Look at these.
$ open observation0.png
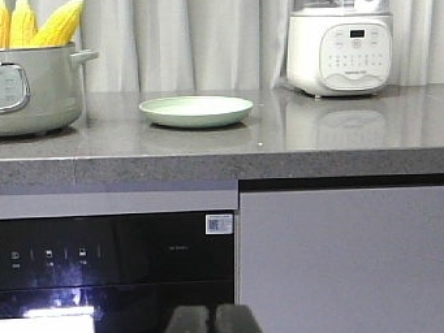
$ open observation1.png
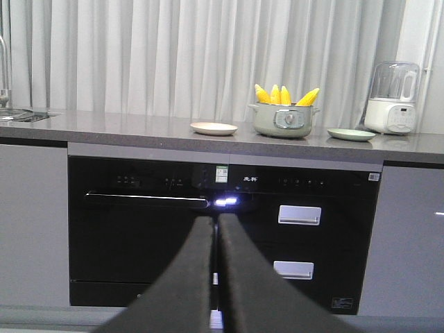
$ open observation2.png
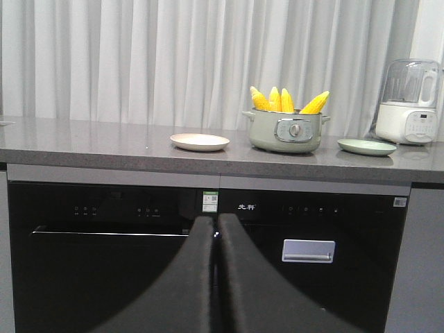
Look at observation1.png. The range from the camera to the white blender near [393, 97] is 172.6 centimeters.
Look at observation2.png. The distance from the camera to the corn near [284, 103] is 122.1 centimeters.
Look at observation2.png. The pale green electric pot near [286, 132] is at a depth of 104.8 centimeters.
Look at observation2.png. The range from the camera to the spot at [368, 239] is 106.4 centimeters.
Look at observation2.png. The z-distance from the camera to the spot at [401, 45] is 158.9 centimeters.
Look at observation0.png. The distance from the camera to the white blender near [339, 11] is 129.3 centimeters.
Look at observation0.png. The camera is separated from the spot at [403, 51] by 149.6 centimeters.
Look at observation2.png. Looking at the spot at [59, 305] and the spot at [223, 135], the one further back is the spot at [223, 135].
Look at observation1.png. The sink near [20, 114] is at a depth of 147.8 centimeters.
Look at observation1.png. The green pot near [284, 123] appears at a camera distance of 131.6 centimeters.
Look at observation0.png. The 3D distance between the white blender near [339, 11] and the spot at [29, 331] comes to 83.0 centimeters.
